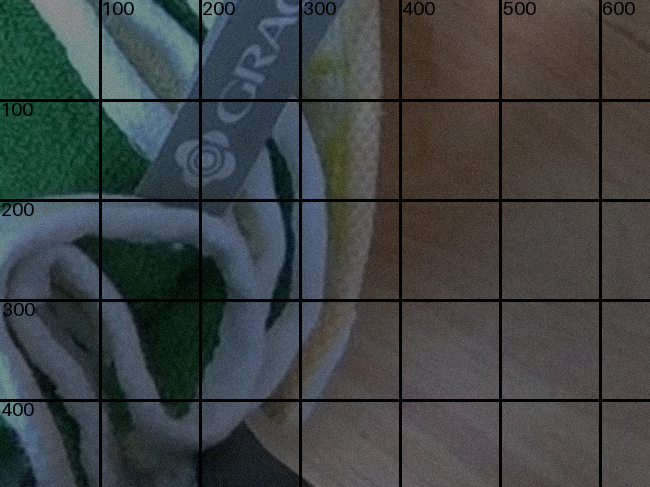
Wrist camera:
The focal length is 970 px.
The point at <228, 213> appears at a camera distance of 0.125 m.
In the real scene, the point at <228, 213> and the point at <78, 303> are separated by 0.023 m, point to point.
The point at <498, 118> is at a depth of 0.132 m.
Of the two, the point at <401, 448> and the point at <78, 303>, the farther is the point at <401, 448>.
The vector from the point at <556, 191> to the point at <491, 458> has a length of 0.054 m.
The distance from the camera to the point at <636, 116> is 0.125 m.
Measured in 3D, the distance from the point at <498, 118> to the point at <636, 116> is 0.016 m.
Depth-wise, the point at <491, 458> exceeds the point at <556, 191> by 0.033 m.
